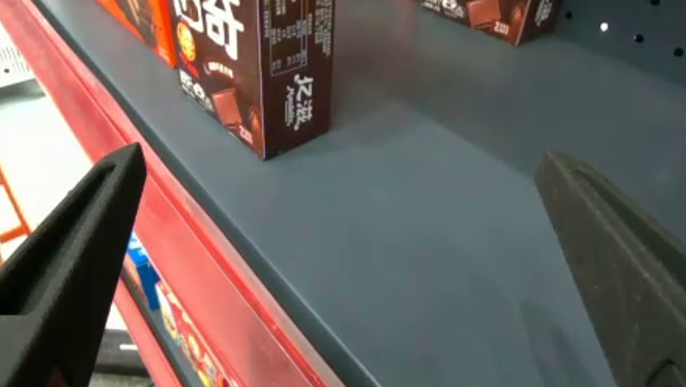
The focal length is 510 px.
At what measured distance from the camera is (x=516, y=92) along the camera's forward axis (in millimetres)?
347

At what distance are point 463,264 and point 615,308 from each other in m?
0.141

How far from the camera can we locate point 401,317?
21.6 cm

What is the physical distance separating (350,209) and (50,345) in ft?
0.625

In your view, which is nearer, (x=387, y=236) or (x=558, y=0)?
(x=387, y=236)

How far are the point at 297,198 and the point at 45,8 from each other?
0.295 meters

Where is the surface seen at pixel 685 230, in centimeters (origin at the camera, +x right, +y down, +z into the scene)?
(16.8, 1.8, 26.5)

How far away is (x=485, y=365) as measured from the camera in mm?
203

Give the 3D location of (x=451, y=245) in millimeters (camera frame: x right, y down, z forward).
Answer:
(50, 24, 246)

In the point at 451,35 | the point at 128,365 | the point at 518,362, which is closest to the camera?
the point at 518,362

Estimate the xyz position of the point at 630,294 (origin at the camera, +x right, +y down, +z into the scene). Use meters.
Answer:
(0.050, 0.017, 0.093)

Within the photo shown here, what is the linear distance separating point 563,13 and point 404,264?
0.916 ft

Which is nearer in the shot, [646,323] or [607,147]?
[646,323]

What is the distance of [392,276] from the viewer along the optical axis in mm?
231

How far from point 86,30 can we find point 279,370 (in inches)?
11.92

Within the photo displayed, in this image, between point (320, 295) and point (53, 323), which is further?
point (320, 295)

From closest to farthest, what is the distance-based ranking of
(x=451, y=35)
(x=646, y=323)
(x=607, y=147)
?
(x=646, y=323), (x=607, y=147), (x=451, y=35)

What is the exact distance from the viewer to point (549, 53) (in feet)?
1.272

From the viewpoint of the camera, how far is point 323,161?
0.928ft

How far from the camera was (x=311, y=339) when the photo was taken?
0.209 m

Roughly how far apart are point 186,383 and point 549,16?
1.644ft

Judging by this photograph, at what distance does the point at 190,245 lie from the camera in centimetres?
25.8

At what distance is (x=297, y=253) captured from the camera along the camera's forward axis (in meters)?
0.237
